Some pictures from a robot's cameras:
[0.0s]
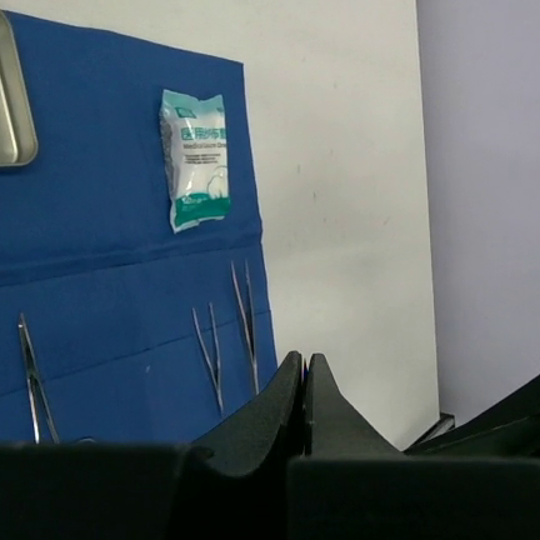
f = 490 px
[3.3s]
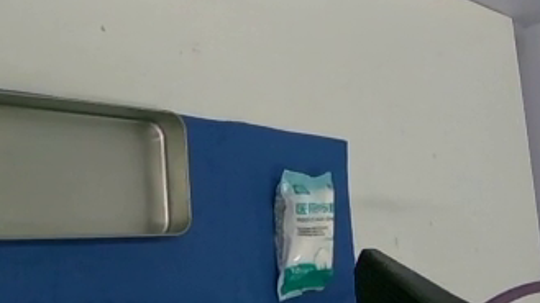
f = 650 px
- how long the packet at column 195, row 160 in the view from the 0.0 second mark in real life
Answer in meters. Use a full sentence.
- The longest side of the packet at column 195, row 160 in the view from the 0.0 second mark is approximately 0.10 m.
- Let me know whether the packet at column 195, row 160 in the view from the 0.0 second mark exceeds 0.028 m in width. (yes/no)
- yes
